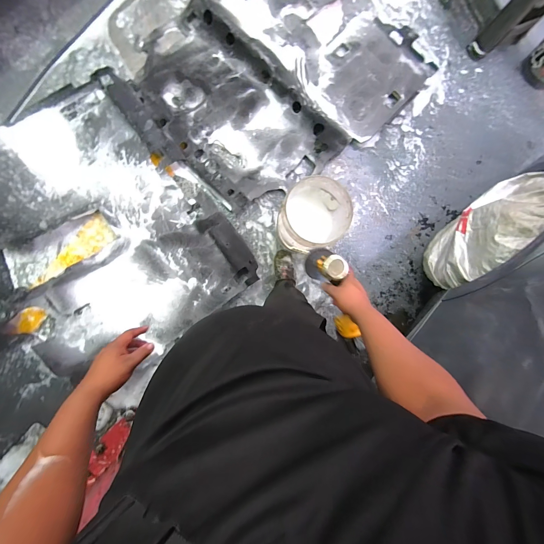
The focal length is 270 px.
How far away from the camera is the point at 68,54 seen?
133.9 cm

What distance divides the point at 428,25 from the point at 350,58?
568 millimetres

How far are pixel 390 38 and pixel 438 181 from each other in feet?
2.78

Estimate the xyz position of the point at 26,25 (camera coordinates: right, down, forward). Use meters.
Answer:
(-1.205, -1.212, 1.314)

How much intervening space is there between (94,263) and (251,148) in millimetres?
974

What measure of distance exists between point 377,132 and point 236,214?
93.1 cm

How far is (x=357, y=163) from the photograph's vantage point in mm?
1528

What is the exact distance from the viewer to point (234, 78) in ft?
4.64

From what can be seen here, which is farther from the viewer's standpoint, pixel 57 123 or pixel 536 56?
pixel 536 56

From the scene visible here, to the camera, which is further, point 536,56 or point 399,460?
point 536,56

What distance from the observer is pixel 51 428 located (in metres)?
0.40

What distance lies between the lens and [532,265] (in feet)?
3.33

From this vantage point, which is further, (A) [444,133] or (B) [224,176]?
(A) [444,133]

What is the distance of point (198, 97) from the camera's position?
4.667ft

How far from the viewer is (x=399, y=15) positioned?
159.1 centimetres

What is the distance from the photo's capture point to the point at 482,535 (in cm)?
14.4

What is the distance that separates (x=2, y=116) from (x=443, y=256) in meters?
2.29

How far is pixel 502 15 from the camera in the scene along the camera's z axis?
140.9cm

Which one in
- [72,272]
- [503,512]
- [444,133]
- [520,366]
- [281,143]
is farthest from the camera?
[444,133]

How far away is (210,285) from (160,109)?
0.92m

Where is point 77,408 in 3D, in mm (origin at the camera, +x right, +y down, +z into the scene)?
(-308, 215, 423)

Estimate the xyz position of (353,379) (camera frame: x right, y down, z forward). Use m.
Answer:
(0.096, 0.128, 0.316)

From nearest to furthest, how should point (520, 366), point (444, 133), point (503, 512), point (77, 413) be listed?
point (503, 512) < point (77, 413) < point (520, 366) < point (444, 133)
